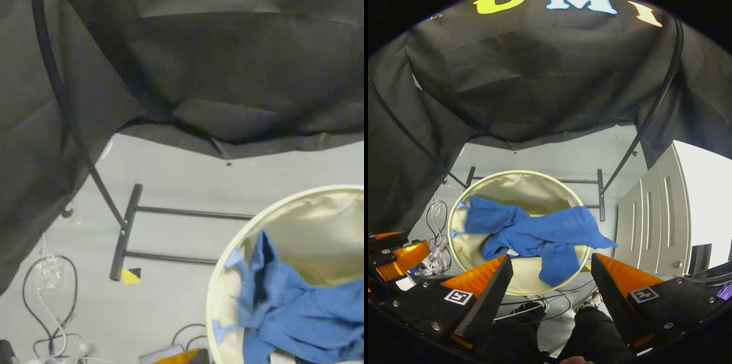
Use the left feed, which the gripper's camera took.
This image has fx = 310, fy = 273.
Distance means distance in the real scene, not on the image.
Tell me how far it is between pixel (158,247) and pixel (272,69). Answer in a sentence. Measured point to point, pixel (158,247) and pixel (272,69) are 76.6 centimeters apart.
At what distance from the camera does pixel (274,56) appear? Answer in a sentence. The depth of pixel (274,56) is 88.0 centimeters.
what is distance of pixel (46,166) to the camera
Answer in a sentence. Along the camera's viewing axis, pixel (46,166) is 104.0 centimeters out.
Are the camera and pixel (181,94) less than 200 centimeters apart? Yes.
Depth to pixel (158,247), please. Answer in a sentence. The distance from the camera to pixel (158,247) is 99.0 centimeters.
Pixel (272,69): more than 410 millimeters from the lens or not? Yes.
